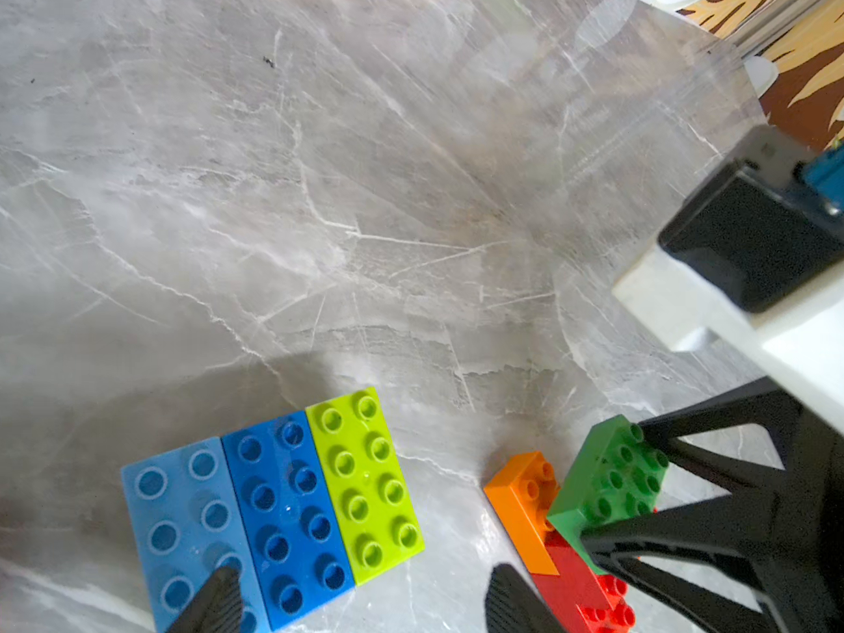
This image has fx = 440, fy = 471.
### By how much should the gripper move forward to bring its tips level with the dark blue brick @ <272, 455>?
6.2 cm.

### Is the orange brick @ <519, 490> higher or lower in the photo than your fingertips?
Higher.

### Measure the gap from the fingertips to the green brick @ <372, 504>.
7.4 cm.

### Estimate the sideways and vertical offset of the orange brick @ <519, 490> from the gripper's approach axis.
Right 7.8 cm; down 7.1 cm.

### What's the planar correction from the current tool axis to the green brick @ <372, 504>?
Right 0.4 cm; down 4.0 cm.

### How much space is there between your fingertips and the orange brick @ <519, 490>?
14.6 cm.

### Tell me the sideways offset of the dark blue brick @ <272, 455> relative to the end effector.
Left 3.3 cm.

